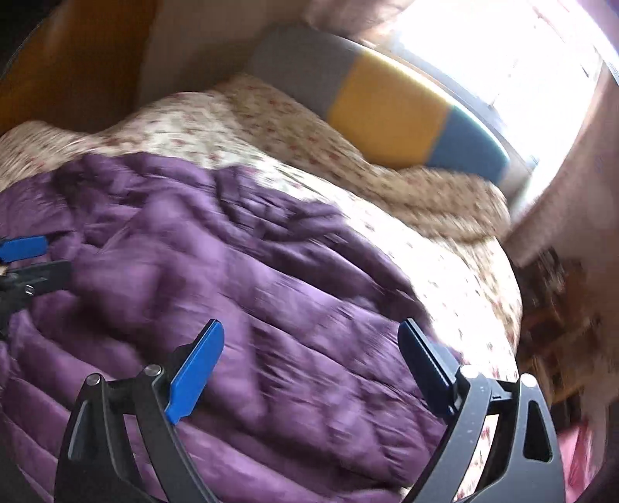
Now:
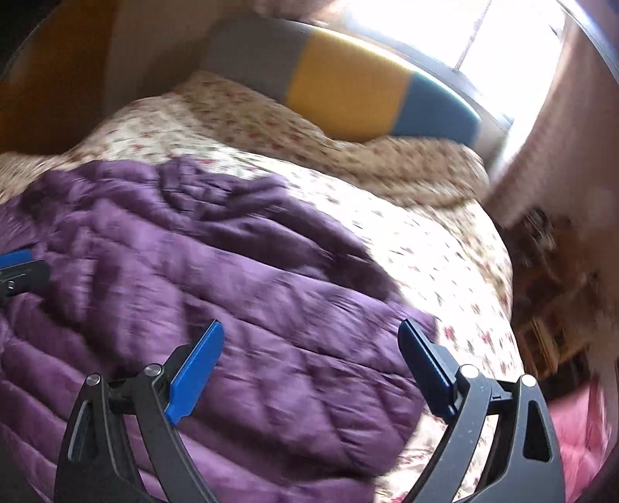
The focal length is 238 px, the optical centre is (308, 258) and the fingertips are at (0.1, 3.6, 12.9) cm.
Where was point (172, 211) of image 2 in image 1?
[231, 224]
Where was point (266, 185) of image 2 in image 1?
[326, 211]
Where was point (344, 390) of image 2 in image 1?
[391, 414]
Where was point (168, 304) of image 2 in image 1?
[234, 325]
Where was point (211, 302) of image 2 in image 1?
[277, 327]
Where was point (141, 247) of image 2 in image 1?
[204, 260]
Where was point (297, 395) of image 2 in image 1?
[354, 417]
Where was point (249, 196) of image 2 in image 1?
[309, 221]
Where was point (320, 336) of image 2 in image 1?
[374, 365]
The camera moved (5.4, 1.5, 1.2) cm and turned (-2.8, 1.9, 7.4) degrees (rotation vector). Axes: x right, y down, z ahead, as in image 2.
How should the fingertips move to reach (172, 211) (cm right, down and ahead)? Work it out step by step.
Same point in image 1: (231, 224)
Lens distortion: too large to triangulate
Estimated depth ~ 23.3 cm
Right of the camera ~ -15.2 cm
Down from the camera ~ -5.4 cm
Offset = (right, down, depth) - fingertips = (-15.2, -5.4, 23.3) - (0.1, 3.6, 12.9) = (-15.3, -9.0, 10.4) cm
Between the fingers? no
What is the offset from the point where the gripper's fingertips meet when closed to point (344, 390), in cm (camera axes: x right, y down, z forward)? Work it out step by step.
Same point in image 1: (391, 414)
Lens distortion: too large to triangulate
Estimated depth ~ 16.2 cm
Right of the camera ~ 2.8 cm
Down from the camera ~ 10.2 cm
Offset = (right, down, depth) - fingertips = (2.8, 10.2, 16.2) - (0.1, 3.6, 12.9) = (2.7, 6.6, 3.3) cm
Between the fingers? no
